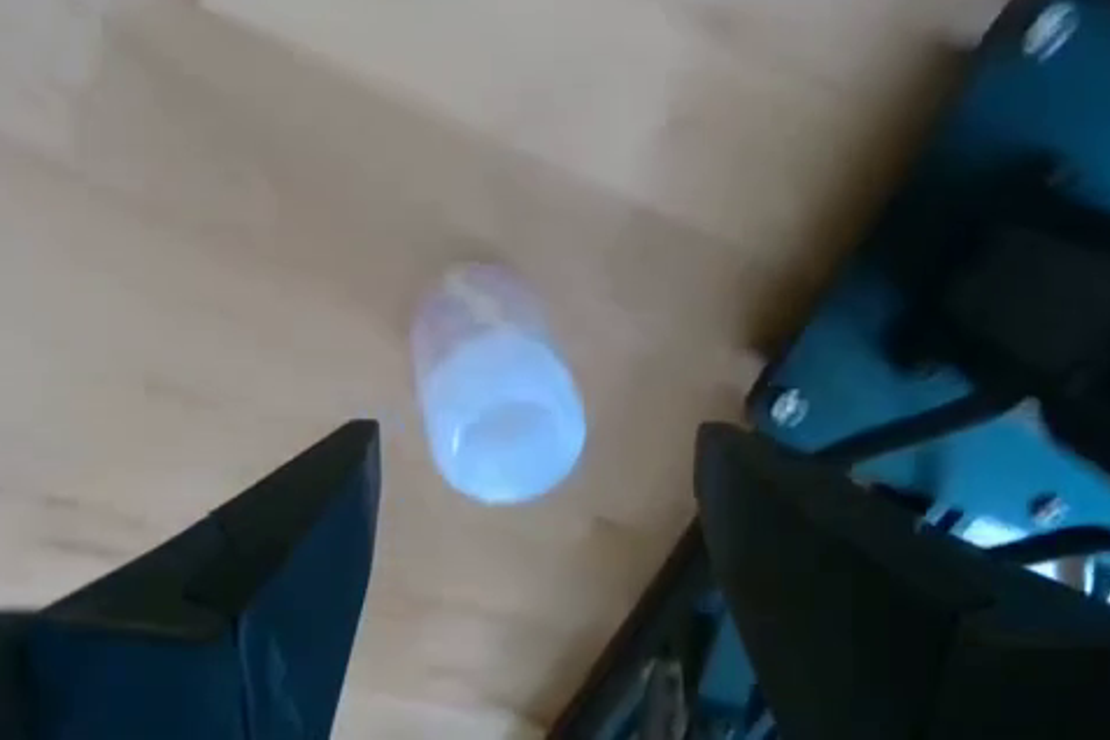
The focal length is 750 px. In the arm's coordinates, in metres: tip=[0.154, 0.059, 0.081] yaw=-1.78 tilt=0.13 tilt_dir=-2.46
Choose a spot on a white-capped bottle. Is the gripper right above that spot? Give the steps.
White-capped bottle: pixel (496, 389)
Spot straight below the gripper: (486, 225)
Gap right in the picture ≈ -0.004 m
Gap up in the picture ≈ -0.015 m
Picture right, in the arm's axes = (cos(yaw), sin(yaw)) = (cos(-1.78), sin(-1.78)) = (-0.208, -0.978)
Picture up, in the arm's axes = (-sin(yaw), cos(yaw)) = (0.978, -0.208)
Move = gap right * picture right + gap up * picture up = -0.004 * (-0.208, -0.978) + (-0.015) * (0.978, -0.208) = (-0.014, 0.007) m
New position = tip + move = (0.154, 0.059) + (-0.014, 0.007) = (0.140, 0.066) m
Length of the move = sqrt((-0.014)^2 + 0.007^2) = 0.016 m
Lined up (within 0.02 m)? 0.016 < 0.02, so yes
